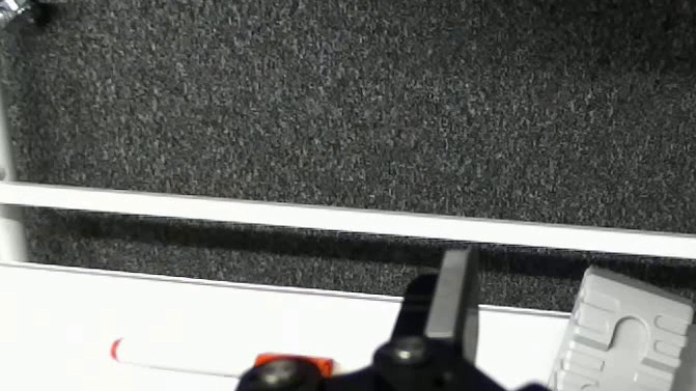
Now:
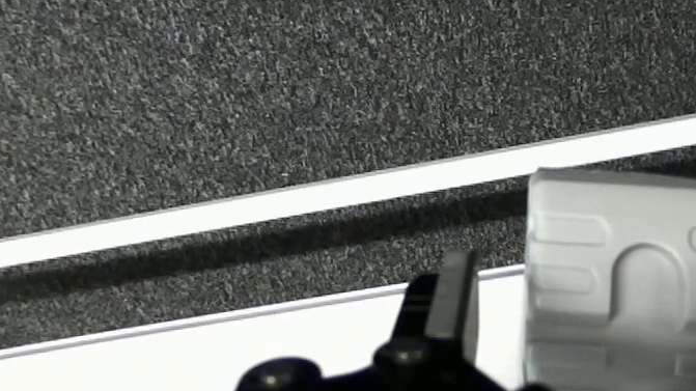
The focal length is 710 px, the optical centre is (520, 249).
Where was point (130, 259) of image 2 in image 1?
[226, 231]
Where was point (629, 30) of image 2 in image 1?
[676, 154]
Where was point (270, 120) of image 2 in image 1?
[373, 151]
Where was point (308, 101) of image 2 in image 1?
[408, 143]
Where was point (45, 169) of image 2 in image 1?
[184, 143]
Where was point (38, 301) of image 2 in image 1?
[142, 245]
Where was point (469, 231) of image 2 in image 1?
[506, 279]
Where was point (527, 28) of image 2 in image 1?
[596, 132]
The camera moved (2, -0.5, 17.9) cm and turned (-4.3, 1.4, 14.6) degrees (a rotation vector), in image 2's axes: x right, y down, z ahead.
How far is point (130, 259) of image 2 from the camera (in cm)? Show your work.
Match in image 1: (226, 231)
Lens distortion: small
Without the rotation = (226, 231) rotated by (4.3, -1.4, -14.6) degrees = (204, 256)
Disparity in x = 204 − 130 = 74 px
Pixels from centre = 204 − 520 = -316 px
Depth = (focal length × move right − pixels from centre × move ahead) ÷ disparity = (710 × 2 − (-316) × 17.9) ÷ 74 = (1420 − (-5656.4)) ÷ 74 = 7076.4 ÷ 74 = 95.6 cm
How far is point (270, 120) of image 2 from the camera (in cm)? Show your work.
Match in image 1: (373, 151)
Lens distortion: small
Without the rotation = (373, 151) rotated by (4.3, -1.4, -14.6) degrees = (326, 139)
Disparity in x = 326 − 270 = 56 px
Pixels from centre = 326 − 520 = -194 px
Depth = (focal length × move right − pixels from centre × move ahead) ÷ disparity = (710 × 2 − (-194) × 17.9) ÷ 56 = (1420 − (-3472.6)) ÷ 56 = 4892.6 ÷ 56 = 87.4 cm
